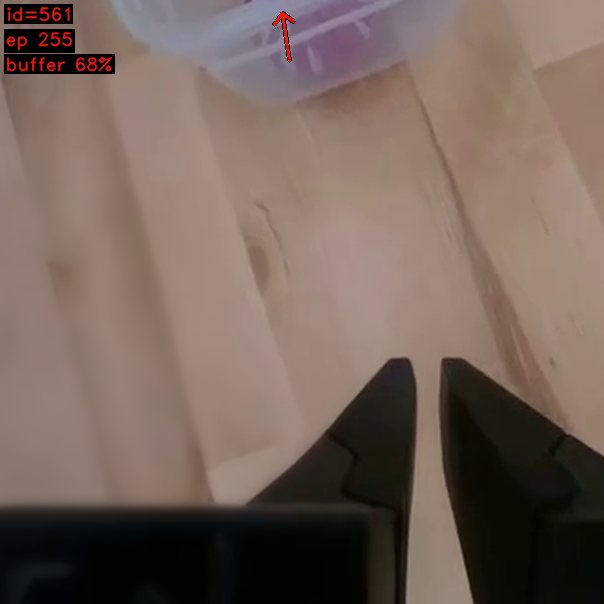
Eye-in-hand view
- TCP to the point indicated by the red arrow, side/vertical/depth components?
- Left by 4.0 cm / up by 6.9 cm / forward by 9.6 cm
